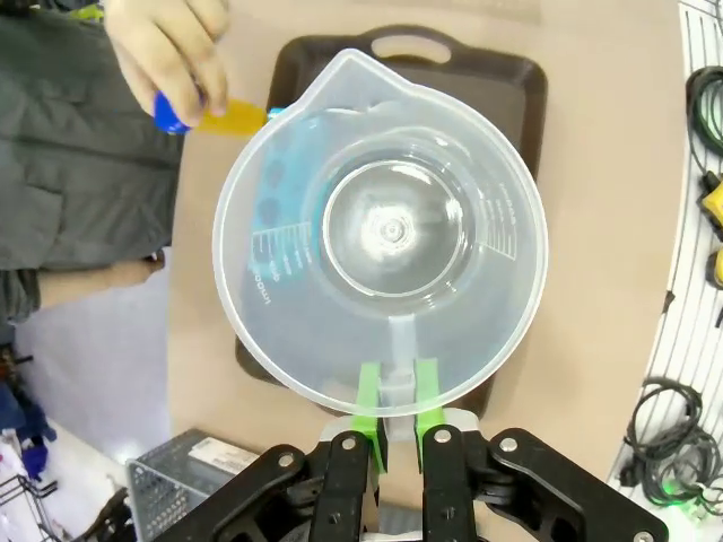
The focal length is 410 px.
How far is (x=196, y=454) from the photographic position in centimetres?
45.8

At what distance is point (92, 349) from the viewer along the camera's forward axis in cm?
176.5

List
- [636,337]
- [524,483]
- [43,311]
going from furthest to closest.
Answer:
[43,311] > [636,337] > [524,483]

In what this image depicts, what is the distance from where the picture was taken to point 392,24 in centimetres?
39.8

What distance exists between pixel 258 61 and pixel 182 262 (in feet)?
0.887

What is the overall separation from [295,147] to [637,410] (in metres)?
0.629

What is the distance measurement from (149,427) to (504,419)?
1.864m

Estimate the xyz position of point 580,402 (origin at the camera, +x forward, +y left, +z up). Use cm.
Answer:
(40.3, -24.3, -14.0)

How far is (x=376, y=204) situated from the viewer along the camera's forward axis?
172mm

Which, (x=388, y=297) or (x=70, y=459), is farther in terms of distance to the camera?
(x=70, y=459)

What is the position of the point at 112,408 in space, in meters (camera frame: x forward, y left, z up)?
(1.785, 1.312, -0.680)

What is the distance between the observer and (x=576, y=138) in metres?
0.372

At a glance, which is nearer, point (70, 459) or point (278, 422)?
point (278, 422)

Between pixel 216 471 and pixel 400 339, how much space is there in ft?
1.303

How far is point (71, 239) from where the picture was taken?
435 mm

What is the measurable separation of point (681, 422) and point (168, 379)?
0.794 metres

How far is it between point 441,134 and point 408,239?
70 millimetres

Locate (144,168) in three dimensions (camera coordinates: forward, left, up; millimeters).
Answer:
(487, 297, 147)

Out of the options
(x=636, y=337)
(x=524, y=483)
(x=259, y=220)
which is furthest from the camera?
(x=636, y=337)

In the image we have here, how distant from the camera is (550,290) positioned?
15.71 inches

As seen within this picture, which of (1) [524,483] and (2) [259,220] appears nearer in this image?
(1) [524,483]

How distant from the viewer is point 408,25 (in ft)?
1.174

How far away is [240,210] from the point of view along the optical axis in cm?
10.9
